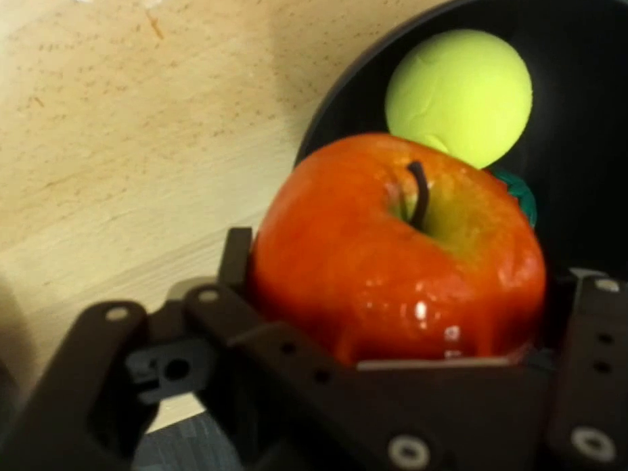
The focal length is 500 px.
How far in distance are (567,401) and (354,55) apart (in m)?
0.202

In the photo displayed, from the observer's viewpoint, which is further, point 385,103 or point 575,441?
point 385,103

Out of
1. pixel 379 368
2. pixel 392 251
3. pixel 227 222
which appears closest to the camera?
pixel 379 368

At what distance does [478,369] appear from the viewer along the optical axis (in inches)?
3.58

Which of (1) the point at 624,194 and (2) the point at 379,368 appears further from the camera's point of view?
(1) the point at 624,194

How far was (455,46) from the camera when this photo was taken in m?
0.197

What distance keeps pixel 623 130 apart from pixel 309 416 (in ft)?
0.731

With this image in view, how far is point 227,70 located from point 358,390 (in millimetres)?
199

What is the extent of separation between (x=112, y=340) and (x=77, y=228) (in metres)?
0.201

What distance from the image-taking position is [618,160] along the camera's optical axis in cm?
23.6

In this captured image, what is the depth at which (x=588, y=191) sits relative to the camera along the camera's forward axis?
250 mm

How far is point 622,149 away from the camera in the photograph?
0.233 m

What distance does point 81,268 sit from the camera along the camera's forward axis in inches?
11.22

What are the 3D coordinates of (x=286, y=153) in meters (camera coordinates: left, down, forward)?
(0.014, -0.043, 0.260)

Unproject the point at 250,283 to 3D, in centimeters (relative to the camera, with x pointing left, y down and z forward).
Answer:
(1.6, 1.2, 12.7)

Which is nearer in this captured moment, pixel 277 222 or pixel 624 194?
pixel 277 222

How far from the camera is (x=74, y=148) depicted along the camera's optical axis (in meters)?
0.252

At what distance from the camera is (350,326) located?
4.27 inches

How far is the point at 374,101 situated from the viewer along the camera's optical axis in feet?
0.789

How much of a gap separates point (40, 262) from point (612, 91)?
1.003 feet

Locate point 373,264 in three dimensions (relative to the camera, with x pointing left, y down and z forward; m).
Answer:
(-0.013, 0.007, 0.111)

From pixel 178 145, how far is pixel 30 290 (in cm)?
13.1

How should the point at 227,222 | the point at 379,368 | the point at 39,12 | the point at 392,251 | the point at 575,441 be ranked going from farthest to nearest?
the point at 227,222, the point at 39,12, the point at 392,251, the point at 379,368, the point at 575,441
